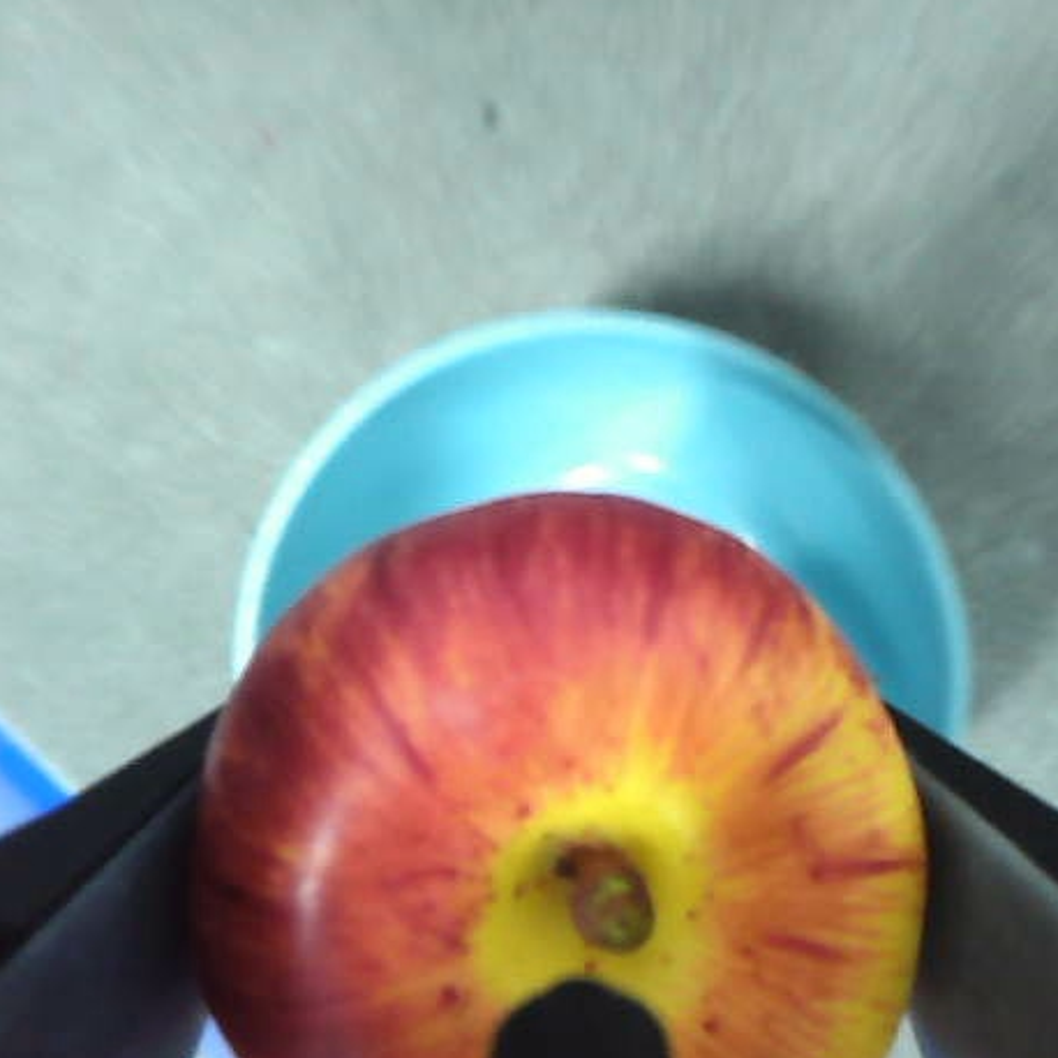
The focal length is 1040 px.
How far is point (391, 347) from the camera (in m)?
0.229
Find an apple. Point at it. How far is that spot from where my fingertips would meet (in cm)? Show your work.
Where the fingertips would meet: at (564, 712), depth ≈ 13.4 cm
Apple: at (555, 740), depth ≈ 8.3 cm
Forward = object depth − fingertip depth = 8.3 − 13.4 = -5.1 cm
Right of the fingertips ≈ -0.1 cm
Down from the fingertips ≈ -0.8 cm
Distance = √(forward² + right² + down²) = √((-5.1)² + (-0.1)² + (-0.8)²) = 5.2 cm
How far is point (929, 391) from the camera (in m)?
0.215
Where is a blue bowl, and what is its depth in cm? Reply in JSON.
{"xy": [657, 410], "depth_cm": 20.1}
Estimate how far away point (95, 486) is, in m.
0.242
